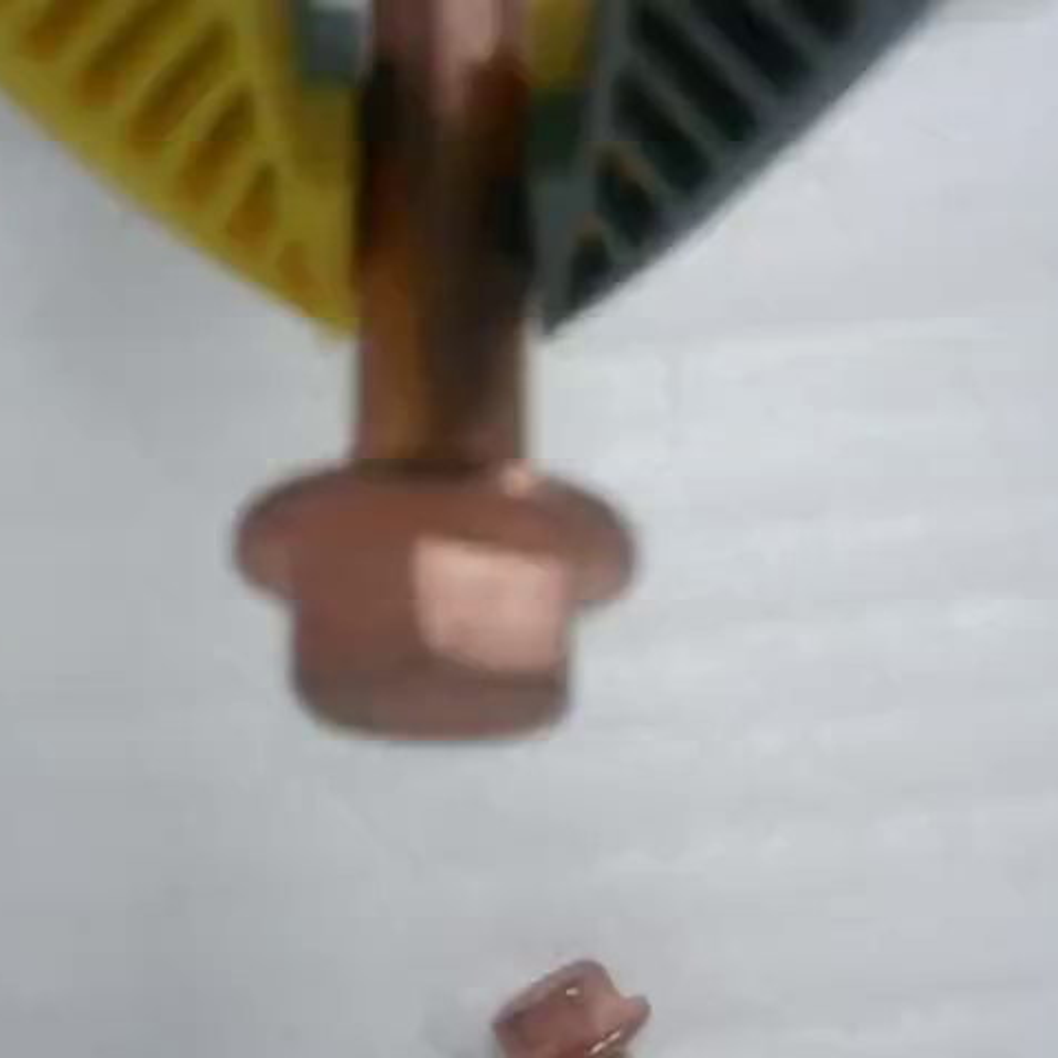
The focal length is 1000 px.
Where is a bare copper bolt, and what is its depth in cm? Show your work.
Pixel: (574, 1015)
Edges: (503, 1009), (649, 1009)
Size in the image = 649 - 503 = 146 px
Real size ≈ 4.0 cm
Depth = focal length * real size / size in the image = 1000 * 4.0 / 146 = 27.4 cm
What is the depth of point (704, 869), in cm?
27.8
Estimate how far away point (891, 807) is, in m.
0.272
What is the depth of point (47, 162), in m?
0.271
